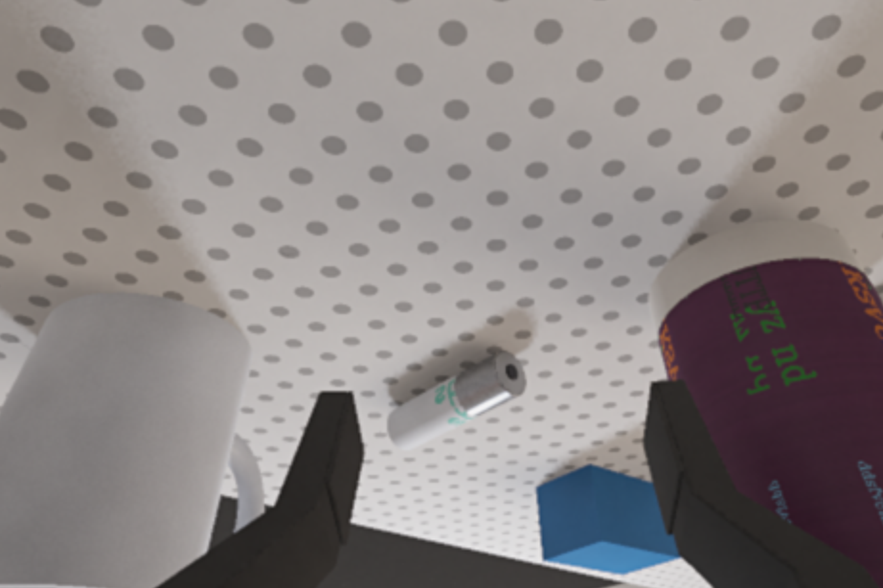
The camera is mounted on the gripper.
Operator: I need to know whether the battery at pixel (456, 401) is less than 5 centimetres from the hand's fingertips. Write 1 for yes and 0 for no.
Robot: 0
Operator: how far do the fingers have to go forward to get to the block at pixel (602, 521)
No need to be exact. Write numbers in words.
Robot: Ten centimetres.
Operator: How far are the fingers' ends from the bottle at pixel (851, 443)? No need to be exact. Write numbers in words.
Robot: Eight centimetres.
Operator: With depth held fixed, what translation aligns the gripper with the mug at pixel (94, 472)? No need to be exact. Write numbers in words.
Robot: Left by eleven centimetres, down by three centimetres.
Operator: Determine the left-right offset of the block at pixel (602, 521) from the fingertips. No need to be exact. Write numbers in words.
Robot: Right by five centimetres.
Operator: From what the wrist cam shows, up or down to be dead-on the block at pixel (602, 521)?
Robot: Down.
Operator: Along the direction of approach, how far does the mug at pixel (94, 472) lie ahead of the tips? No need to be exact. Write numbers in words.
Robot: One centimetre.
